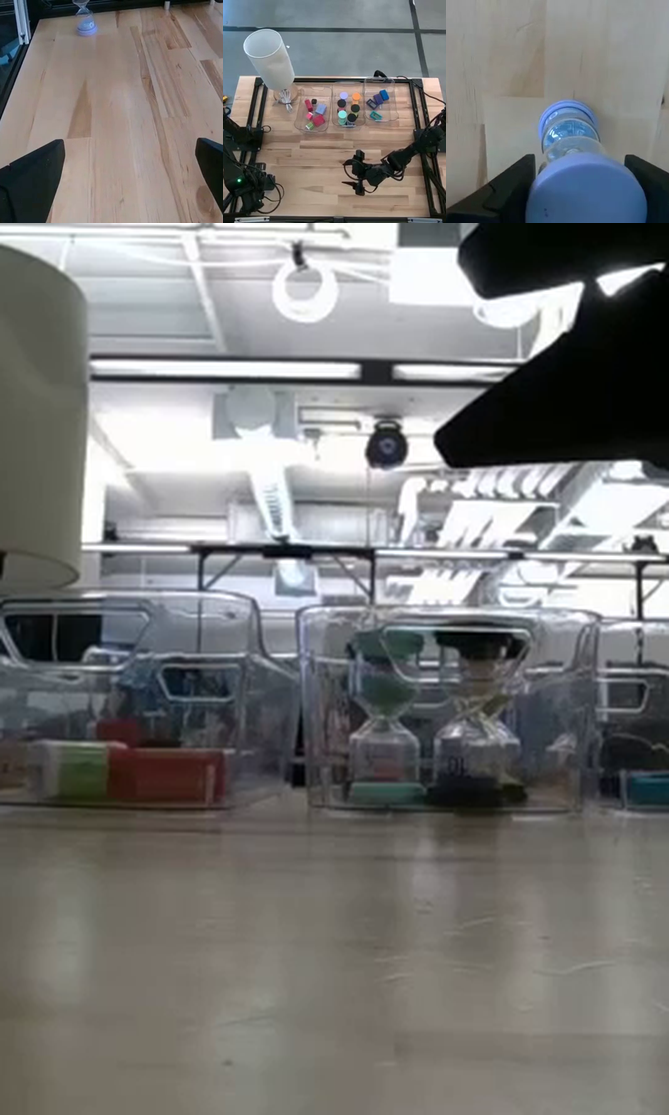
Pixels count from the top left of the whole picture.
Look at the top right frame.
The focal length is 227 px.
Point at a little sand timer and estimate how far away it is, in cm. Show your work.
Position in the image: (586, 203)
Endpoints: (537, 175), (634, 175)
Apparent size = 634 - 537 = 97 px
Real size ≈ 3.2 cm
Depth = focal length × real size / apparent size = 227 × 3.2 / 97 = 7.5 cm
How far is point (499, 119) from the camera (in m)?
0.17
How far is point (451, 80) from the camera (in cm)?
16.2
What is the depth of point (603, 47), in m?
0.15
